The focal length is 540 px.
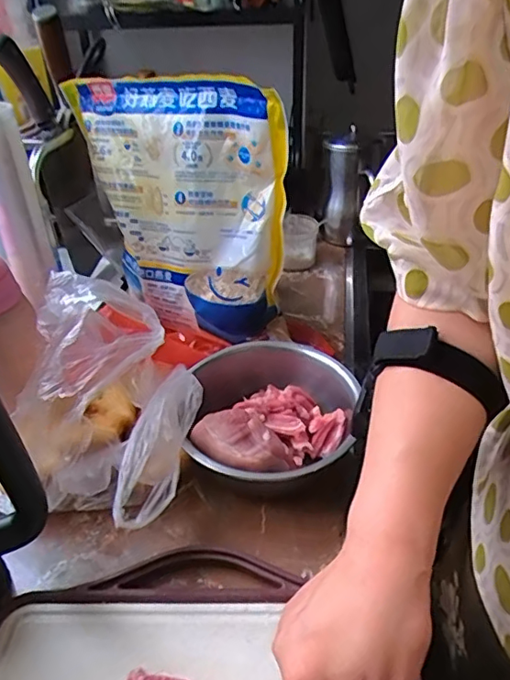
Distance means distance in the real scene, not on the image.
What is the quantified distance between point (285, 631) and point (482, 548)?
0.15 meters

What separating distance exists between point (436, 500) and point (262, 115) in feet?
1.26

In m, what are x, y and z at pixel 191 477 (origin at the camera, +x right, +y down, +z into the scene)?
(-0.061, 0.132, 0.519)

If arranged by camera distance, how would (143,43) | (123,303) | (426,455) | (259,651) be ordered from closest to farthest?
(426,455), (259,651), (123,303), (143,43)

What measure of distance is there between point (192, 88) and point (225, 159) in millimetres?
76

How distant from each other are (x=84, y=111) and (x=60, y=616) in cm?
53.2

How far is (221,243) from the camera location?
606mm

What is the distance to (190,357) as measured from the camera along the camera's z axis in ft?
2.12

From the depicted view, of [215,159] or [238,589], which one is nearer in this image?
[238,589]

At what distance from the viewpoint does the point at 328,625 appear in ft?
0.89

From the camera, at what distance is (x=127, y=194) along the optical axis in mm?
644

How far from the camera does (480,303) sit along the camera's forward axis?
0.32 metres

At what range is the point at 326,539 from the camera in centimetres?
46.3

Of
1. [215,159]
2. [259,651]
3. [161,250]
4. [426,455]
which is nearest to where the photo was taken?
[426,455]

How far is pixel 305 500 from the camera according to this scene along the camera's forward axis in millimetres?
503

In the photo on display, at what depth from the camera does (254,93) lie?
51.1 centimetres

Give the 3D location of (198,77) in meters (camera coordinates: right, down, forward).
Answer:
(-0.055, -0.256, 0.531)

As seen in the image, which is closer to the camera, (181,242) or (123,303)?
(123,303)

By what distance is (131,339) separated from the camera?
454 millimetres

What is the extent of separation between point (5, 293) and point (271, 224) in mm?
270

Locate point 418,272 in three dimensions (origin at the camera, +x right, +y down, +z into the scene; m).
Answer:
(0.101, -0.042, 0.337)

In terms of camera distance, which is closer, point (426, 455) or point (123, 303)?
point (426, 455)

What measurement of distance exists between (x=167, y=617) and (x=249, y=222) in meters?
0.38
